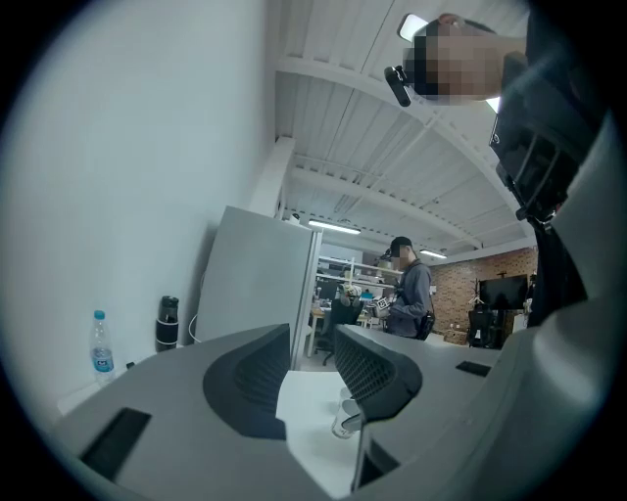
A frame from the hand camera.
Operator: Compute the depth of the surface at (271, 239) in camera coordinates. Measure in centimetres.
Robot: approximately 75 centimeters
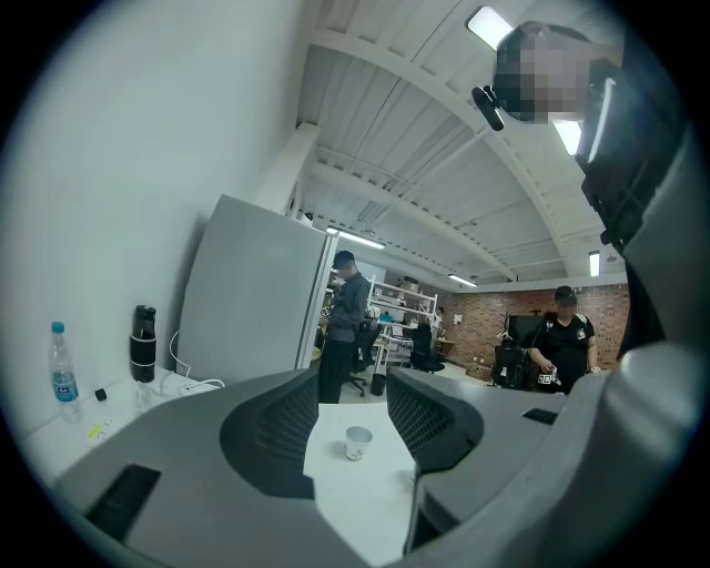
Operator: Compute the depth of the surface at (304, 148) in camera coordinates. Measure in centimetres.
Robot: approximately 134 centimeters
